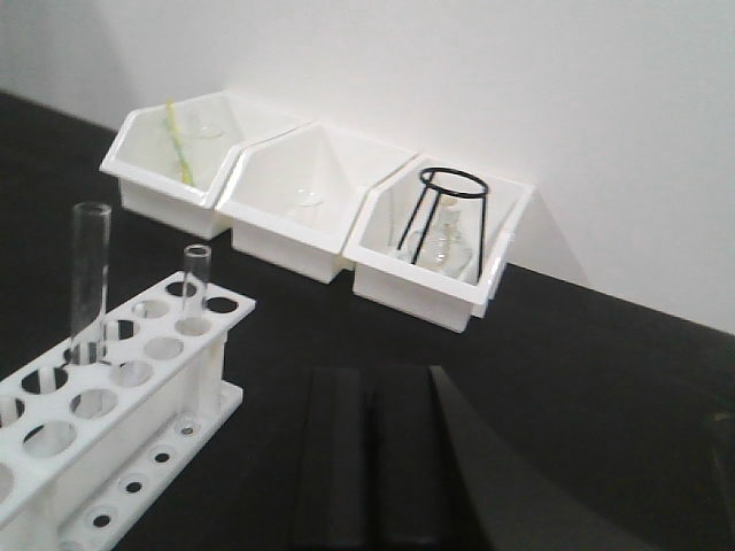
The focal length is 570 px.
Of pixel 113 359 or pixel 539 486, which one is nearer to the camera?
pixel 539 486

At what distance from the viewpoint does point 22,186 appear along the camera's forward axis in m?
0.760

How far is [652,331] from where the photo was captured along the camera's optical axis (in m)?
0.719

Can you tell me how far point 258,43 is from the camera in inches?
31.71

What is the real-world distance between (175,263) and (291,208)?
17.2 cm

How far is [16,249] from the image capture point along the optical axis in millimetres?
633

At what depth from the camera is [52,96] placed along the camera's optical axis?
0.980 metres

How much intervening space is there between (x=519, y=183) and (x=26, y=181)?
65.7 centimetres

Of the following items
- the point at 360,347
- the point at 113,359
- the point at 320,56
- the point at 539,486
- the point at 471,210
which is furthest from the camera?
the point at 320,56

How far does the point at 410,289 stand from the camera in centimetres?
60.9

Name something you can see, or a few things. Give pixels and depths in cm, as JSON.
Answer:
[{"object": "rack", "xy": [116, 401], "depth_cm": 31.7}, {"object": "taller tube", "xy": [90, 281], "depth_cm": 31.5}, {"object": "shorter tube", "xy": [196, 288], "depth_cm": 37.3}]

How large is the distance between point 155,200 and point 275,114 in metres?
0.239

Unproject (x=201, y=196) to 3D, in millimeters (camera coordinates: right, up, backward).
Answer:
(-189, 70, -650)

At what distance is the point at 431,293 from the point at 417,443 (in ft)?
1.676

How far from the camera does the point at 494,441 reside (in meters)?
0.091

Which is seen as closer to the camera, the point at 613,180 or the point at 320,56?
the point at 613,180

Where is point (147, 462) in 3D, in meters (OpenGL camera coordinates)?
(-0.146, -0.136, -0.382)

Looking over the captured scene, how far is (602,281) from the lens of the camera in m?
0.746
